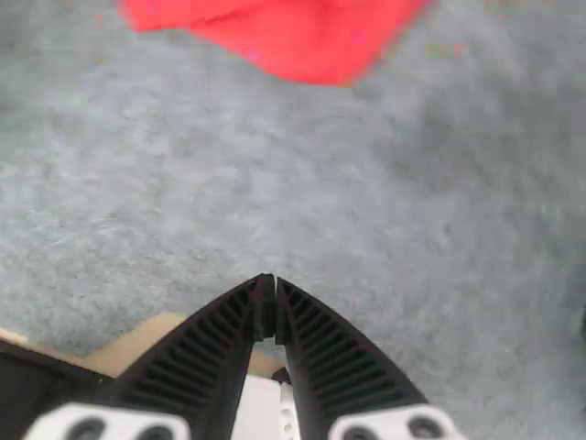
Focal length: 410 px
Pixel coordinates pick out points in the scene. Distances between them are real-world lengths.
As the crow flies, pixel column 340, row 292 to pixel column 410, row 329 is 4.7 cm.
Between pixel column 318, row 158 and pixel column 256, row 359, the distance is 12.2 cm.
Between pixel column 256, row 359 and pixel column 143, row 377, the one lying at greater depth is pixel column 256, row 359.
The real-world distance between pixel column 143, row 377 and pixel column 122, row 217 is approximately 13.7 cm.
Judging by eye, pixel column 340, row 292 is 21.7 cm from the camera.
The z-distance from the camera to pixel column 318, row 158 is 19.3 cm.
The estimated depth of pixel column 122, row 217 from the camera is 20.5 cm.
